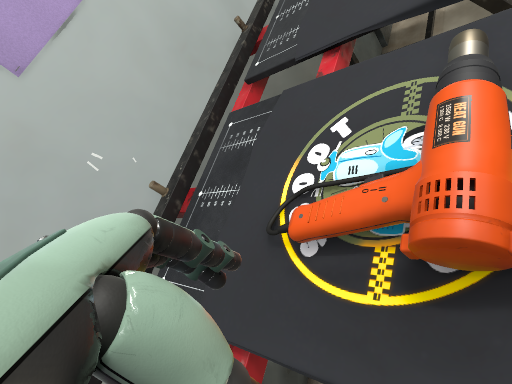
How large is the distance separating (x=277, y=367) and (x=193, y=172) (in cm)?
70.3

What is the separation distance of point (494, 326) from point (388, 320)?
7.9cm

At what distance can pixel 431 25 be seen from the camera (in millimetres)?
1450

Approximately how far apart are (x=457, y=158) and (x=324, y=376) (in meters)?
0.229

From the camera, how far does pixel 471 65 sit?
293mm

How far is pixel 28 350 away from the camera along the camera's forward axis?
0.165 feet

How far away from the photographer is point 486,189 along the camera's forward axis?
22.9 centimetres

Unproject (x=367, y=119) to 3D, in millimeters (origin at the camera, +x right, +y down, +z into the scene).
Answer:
(153, -100, 435)

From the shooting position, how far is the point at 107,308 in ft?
0.223

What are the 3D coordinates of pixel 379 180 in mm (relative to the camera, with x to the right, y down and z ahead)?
(124, -12, 317)

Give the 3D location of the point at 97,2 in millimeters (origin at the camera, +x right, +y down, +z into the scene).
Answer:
(-339, -406, 677)

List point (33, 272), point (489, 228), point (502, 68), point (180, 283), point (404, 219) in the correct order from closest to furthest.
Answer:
point (33, 272)
point (489, 228)
point (404, 219)
point (502, 68)
point (180, 283)

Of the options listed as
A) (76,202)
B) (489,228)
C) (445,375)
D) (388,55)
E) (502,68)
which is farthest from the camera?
(76,202)

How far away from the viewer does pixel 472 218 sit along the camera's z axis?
0.223 meters

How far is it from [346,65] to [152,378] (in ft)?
2.126

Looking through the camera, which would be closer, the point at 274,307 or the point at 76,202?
the point at 274,307

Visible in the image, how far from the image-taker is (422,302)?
27.9 centimetres

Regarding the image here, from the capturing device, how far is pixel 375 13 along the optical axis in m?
0.552

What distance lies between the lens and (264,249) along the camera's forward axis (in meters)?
0.437

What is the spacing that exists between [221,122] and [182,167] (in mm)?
255

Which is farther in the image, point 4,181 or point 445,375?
point 4,181

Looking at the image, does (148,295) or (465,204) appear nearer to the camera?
(148,295)

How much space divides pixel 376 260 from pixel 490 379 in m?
0.126
